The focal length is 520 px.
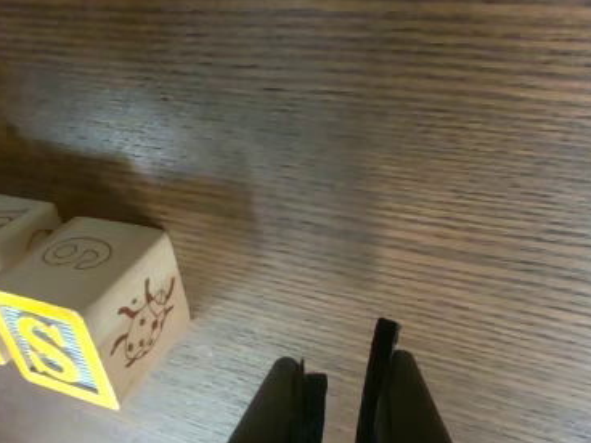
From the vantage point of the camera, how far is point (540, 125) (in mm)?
81

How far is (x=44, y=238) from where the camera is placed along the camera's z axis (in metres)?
0.138

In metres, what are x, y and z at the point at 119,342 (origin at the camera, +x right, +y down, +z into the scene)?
(-0.039, 0.027, 0.117)

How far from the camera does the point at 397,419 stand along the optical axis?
70 millimetres

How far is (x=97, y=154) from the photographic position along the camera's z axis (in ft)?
0.408

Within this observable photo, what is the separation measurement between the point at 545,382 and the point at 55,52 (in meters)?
0.125

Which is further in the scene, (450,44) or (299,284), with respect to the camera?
(299,284)

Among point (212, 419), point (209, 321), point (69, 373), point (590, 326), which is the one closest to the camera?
point (590, 326)

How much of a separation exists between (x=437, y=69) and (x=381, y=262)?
4.2cm

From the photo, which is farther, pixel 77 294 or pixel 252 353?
pixel 252 353

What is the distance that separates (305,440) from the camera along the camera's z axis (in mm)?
74

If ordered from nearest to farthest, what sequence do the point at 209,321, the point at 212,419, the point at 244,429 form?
the point at 244,429, the point at 209,321, the point at 212,419

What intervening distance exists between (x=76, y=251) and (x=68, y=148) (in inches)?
0.99

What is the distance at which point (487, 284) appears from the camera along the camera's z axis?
3.95 inches

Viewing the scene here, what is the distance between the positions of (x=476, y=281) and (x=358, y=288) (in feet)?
0.082

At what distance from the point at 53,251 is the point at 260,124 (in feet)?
0.201

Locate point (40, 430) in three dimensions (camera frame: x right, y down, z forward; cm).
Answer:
(-10.9, 8.9, 22.9)

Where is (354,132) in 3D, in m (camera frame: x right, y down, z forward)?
(0.011, -0.016, 0.095)

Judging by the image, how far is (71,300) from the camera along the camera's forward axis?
0.109m

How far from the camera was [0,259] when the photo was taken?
0.126m

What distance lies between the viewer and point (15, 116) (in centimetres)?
12.9

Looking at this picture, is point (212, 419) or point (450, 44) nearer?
point (450, 44)
